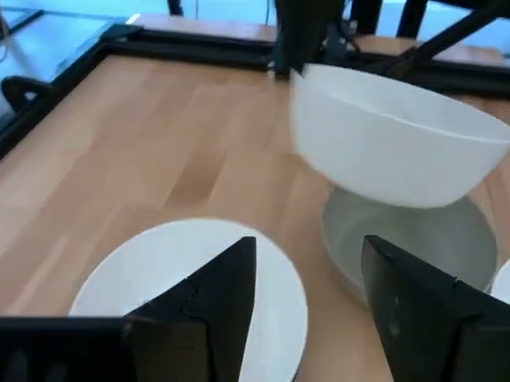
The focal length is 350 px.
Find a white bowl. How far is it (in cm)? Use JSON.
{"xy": [406, 146], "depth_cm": 19.2}
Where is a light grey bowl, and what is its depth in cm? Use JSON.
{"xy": [443, 233], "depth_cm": 36.7}
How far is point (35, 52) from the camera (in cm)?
202.5
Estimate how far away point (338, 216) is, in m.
0.358
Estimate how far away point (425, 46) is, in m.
0.531
